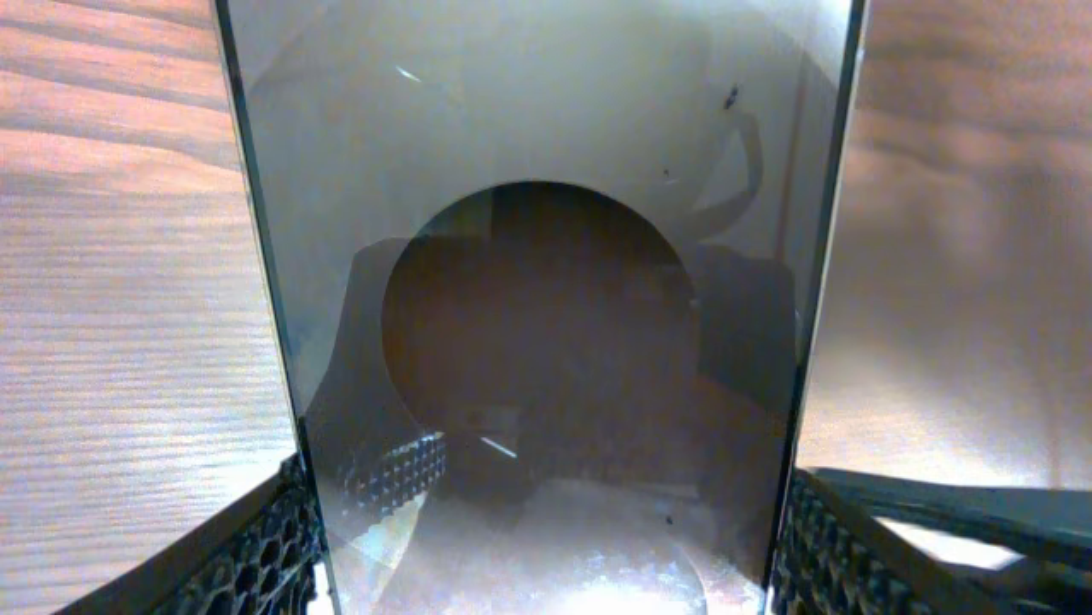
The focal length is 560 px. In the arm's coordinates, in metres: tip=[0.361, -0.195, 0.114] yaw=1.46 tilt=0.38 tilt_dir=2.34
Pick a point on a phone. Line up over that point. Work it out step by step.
Phone: at (543, 168)
Spot straight below the gripper: (544, 504)
Error right in the picture ≈ -0.003 m
Error up in the picture ≈ 0.055 m
Picture right, in the arm's axes = (cos(yaw), sin(yaw)) = (cos(1.46), sin(1.46)) = (0.111, 0.994)
Picture up, in the arm's axes = (-sin(yaw), cos(yaw)) = (-0.994, 0.111)
Move = error right × picture right + error up × picture up = -0.003 × (0.111, 0.994) + 0.055 × (-0.994, 0.111) = (-0.055, 0.003) m
Goal = tip + move = (0.361, -0.195) + (-0.055, 0.003) = (0.306, -0.192) m
Length of the move = √((-0.055)² + 0.003²) = 0.055 m
Already lined up (within 0.02 m)? 0.055 ≥ 0.02, so no
